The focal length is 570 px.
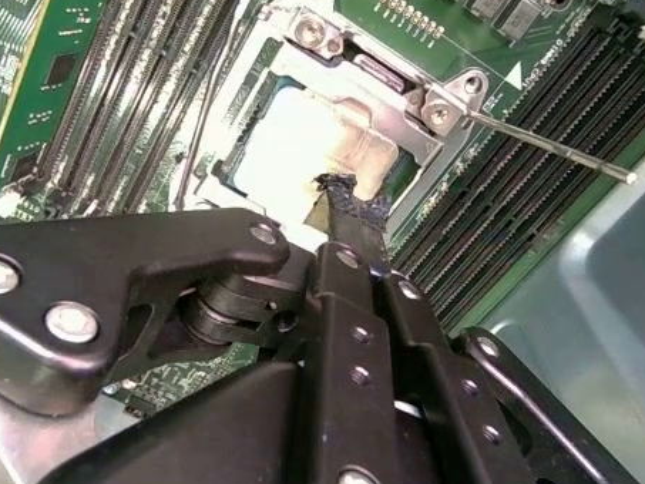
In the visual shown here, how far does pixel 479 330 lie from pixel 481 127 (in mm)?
82

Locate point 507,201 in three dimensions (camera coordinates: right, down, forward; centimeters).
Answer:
(6.3, -1.4, 19.6)

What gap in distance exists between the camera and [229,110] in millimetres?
178

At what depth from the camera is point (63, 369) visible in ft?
0.209

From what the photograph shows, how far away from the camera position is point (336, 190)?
16.7cm

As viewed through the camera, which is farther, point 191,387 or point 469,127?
point 191,387

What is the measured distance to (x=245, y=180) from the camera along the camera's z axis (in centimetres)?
18.4

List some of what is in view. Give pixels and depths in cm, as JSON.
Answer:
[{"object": "silvery cpu cover", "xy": [379, 59], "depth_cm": 16.8}, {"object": "pale cpu", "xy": [288, 137], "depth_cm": 17.7}, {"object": "thin locking lever", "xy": [568, 155], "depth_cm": 18.6}]

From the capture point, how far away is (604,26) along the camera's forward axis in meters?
0.168

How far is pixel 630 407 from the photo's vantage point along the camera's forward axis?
15.1 cm

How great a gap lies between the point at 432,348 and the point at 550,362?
9.9 centimetres

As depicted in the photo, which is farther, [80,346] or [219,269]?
[219,269]

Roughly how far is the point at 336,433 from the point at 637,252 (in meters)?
0.148

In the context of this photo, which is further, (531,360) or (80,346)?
(531,360)

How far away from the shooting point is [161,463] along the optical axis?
0.200 ft

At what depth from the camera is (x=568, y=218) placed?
20.0 cm

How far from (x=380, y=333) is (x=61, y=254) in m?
0.053

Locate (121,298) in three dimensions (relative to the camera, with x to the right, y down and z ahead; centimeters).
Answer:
(-2.8, 0.8, 7.8)
